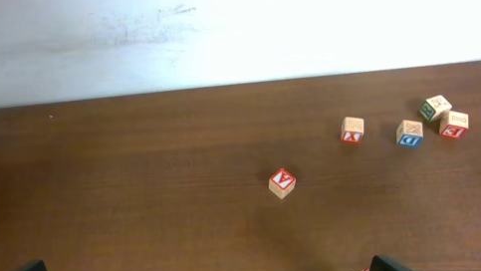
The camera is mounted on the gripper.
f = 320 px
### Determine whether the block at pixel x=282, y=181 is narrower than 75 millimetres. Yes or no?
yes

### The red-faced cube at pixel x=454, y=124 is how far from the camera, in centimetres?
53

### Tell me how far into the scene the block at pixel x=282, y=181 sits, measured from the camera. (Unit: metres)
0.50

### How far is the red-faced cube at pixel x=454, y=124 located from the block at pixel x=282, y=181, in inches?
12

